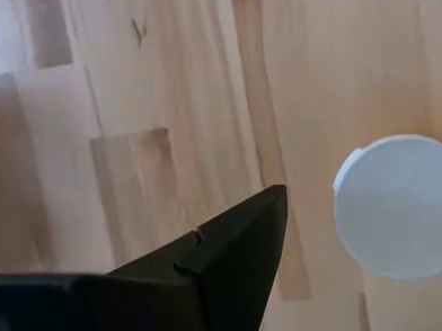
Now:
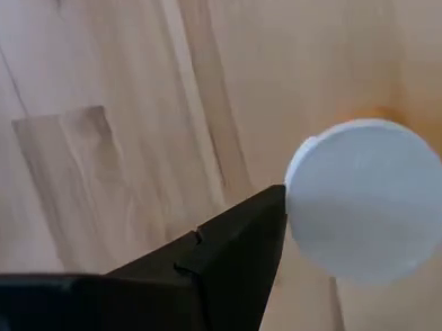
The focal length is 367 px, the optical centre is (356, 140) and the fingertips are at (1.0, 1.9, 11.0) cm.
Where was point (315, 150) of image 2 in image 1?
[361, 159]
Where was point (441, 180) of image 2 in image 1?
out of view
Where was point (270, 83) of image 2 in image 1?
[313, 111]
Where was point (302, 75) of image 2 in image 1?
[342, 106]
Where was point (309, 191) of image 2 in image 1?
[356, 200]
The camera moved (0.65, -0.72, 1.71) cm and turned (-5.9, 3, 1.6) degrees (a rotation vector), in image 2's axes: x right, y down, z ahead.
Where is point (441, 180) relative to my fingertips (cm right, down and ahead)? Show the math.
In image 1: out of view, so can't triangulate
Depth ≈ 10.1 cm
Right of the camera = (x − centre x) × depth / focal length = (441 − 356) × 10.1 / 367 = 2.3 cm
Down from the camera = (y − centre y) × depth / focal length = (180 − 140) × 10.1 / 367 = 1.1 cm
From the fingertips = (right, down, depth) − fingertips = (2.3, 1.1, 10.1) − (1.0, 1.9, 11.0) = (1.3, -0.8, -0.9) cm
Would closing now pinch that exact spot? maybe
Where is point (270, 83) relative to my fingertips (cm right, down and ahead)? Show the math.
In image 1: (313, 111)
Lens distortion: small
Corrected for the turn = (313, 111) rotated by (5.9, -3, -1.6) degrees = (291, 74)
Shift in x = 291 − 270 = 21 px
Pixels from centre = 291 − 356 = -65 px
Depth = (focal length × move right − pixels from centre × move ahead) / shift = (367 × 0.65 − (-65) × 1.71) / 21 = (238.55 − (-111.15)) / 21 = 349.7 / 21 = 16.7 cm
Right of the camera = (x − centre x) × depth / focal length = (270 − 356) × 16.7 / 367 = -3.9 cm
Down from the camera = (y − centre y) × depth / focal length = (83 − 140) × 16.7 / 367 = -2.6 cm
From the fingertips = (right, down, depth) − fingertips = (-3.9, -2.6, 16.7) − (1.0, 1.9, 11.0) = (-4.9, -4.5, 5.7) cm
Would closing now pinch that exact spot? no
